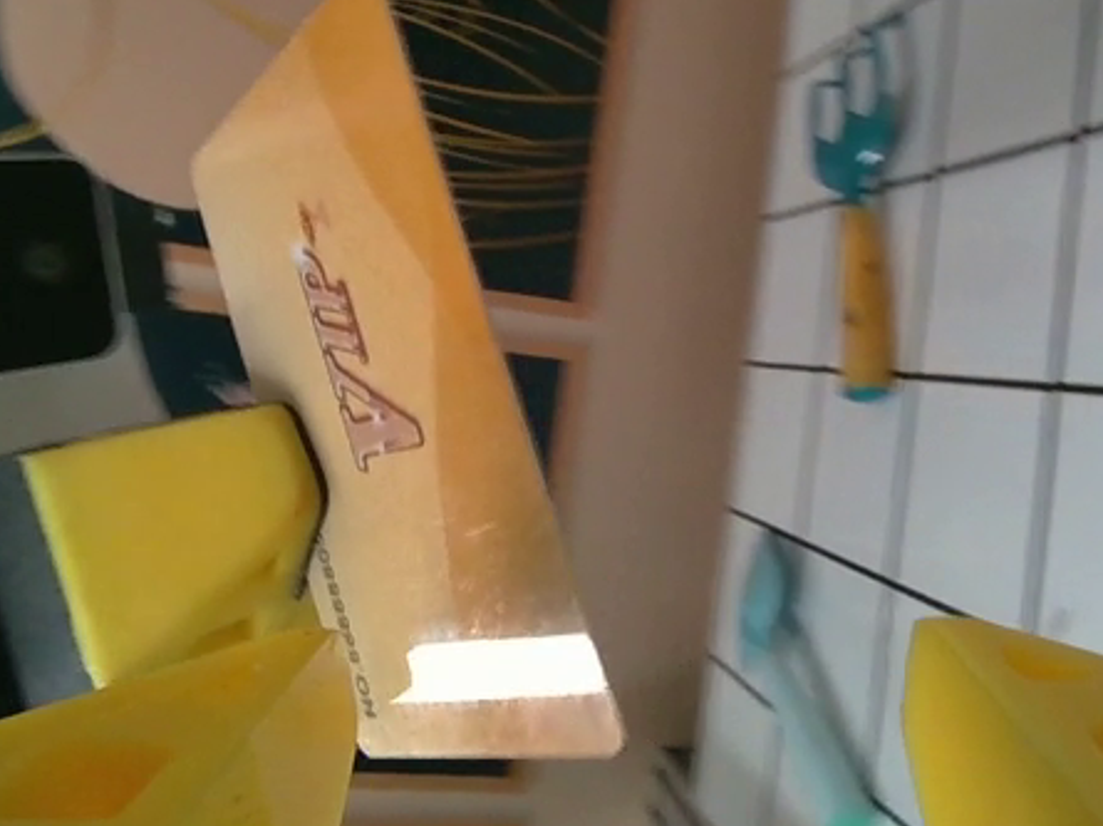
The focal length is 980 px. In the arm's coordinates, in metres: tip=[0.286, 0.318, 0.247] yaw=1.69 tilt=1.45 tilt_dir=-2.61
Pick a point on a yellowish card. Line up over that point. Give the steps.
Yellowish card: pixel (439, 574)
Going straight down, the gripper lands at: (628, 674)
Offset right in the picture ~ -0.013 m
Offset up in the picture ~ 0.014 m
Picture right, in the arm's axes = (cos(yaw), sin(yaw)) = (cos(1.69), sin(1.69)) = (-0.119, 0.993)
Picture up, in the arm's axes = (-sin(yaw), cos(yaw)) = (-0.993, -0.119)
Move = offset right * picture right + offset up * picture up = -0.013 * (-0.119, 0.993) + 0.014 * (-0.993, -0.119) = (-0.012, -0.015) m
Goal = tip + move = (0.286, 0.318) + (-0.012, -0.015) = (0.274, 0.303) m
Length of the move = sqrt((-0.012)**2 + (-0.015)**2) = 0.019 m
Already lined up (within 0.02 m)? 0.019 < 0.02, so yes
